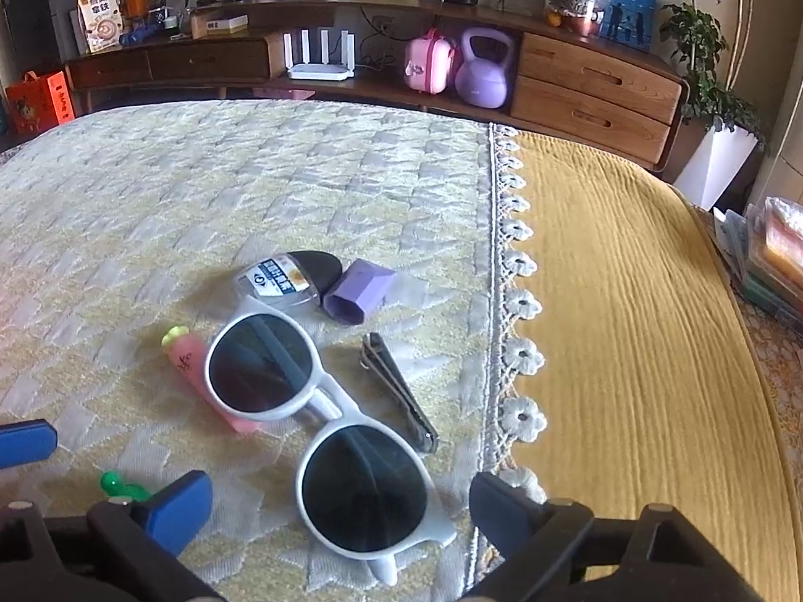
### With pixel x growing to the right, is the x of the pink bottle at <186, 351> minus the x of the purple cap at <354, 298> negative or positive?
Negative

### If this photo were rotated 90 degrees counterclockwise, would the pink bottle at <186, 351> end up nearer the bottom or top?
Bottom

